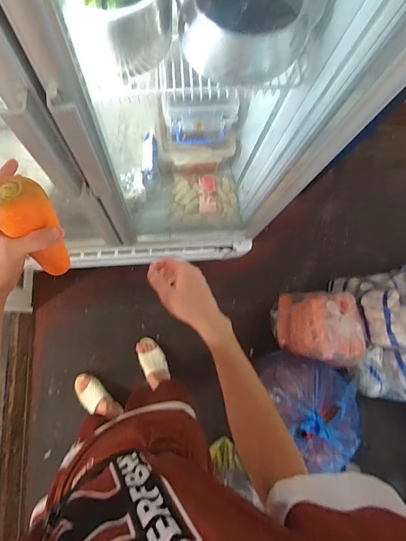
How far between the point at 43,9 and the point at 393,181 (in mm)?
1676

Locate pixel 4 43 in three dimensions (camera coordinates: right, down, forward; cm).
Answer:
(-19.4, -22.3, 27.4)

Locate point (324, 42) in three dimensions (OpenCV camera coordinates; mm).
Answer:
(183, -349, 481)

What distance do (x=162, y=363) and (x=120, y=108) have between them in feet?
3.517

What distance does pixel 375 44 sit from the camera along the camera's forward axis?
1.340ft

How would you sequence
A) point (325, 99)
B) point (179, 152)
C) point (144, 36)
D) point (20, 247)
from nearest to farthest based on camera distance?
point (20, 247)
point (144, 36)
point (325, 99)
point (179, 152)

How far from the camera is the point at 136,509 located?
0.360 metres

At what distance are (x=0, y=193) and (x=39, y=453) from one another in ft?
4.804

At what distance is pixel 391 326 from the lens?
133.2cm

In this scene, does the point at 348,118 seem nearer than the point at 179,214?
Yes

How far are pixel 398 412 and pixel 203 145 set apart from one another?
1.474 meters

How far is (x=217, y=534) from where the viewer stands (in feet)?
1.015

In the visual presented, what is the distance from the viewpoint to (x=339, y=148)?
56.6cm

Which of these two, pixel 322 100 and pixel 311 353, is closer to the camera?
pixel 322 100

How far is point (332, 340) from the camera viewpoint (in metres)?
1.317

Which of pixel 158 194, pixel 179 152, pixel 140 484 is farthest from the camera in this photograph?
pixel 158 194

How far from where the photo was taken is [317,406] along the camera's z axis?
1307 millimetres

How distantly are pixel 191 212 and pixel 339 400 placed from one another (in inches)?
34.89

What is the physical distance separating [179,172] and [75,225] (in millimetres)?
424

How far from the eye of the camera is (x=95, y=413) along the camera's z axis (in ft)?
4.513

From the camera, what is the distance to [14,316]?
55.07 inches

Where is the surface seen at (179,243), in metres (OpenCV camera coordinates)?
(-0.089, -0.106, 1.159)

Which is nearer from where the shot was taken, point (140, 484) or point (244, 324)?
point (140, 484)
